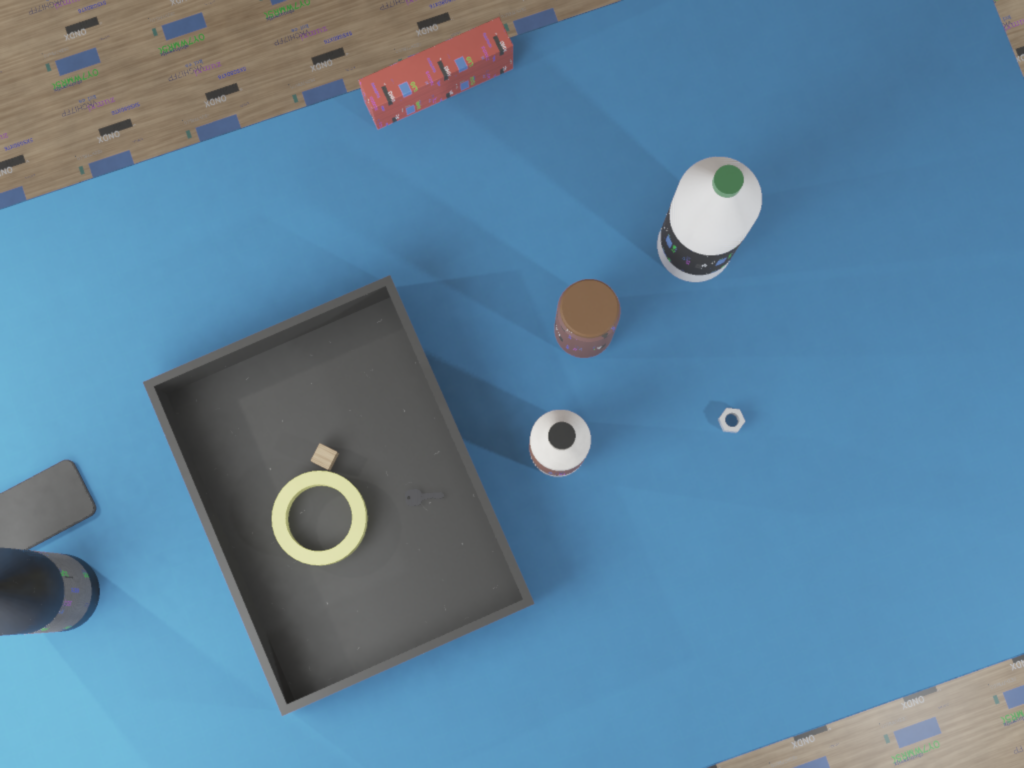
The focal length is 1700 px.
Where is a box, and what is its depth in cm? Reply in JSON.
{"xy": [437, 73], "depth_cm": 192.4}
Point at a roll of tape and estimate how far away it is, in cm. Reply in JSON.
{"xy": [285, 506], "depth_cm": 192.1}
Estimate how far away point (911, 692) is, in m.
1.922
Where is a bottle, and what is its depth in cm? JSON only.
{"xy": [708, 218], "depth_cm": 172.9}
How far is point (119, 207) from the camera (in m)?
1.993
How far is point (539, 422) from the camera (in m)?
1.850
